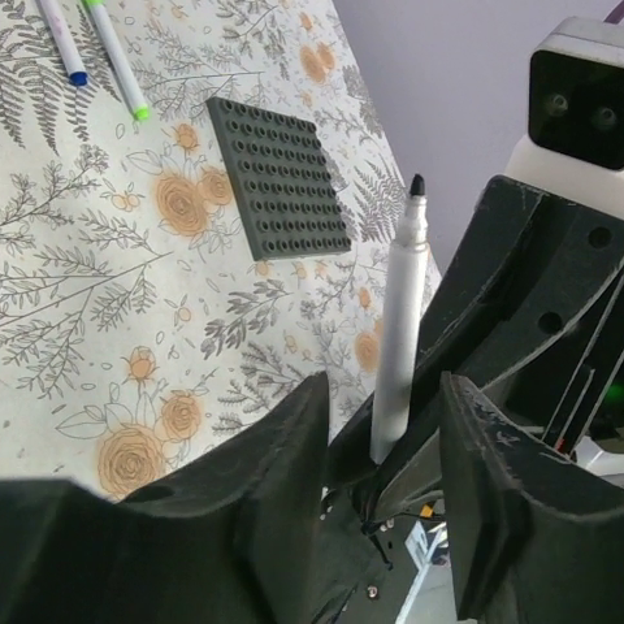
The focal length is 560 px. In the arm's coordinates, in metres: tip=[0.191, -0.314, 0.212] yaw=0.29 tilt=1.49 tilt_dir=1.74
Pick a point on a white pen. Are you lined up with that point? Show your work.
White pen: pixel (391, 393)
Where the gripper would land, going straight down: (388, 388)
Offset right in the image ~ 0.004 m
Offset up in the image ~ 0.001 m
Image right, in the arm's axes = (cos(yaw), sin(yaw)) = (cos(0.29), sin(0.29)) = (0.958, 0.286)
Image up, in the arm's axes = (-sin(yaw), cos(yaw)) = (-0.286, 0.958)
Move = offset right * image right + offset up * image up = 0.004 * (0.958, 0.286) + 0.001 * (-0.286, 0.958) = (0.004, 0.002) m
Target = tip + move = (0.191, -0.314) + (0.004, 0.002) = (0.195, -0.312) m
Distance to move = sqrt(0.004**2 + 0.002**2) = 0.004 m
Lined up (within 0.02 m)? 0.004 < 0.02, so yes
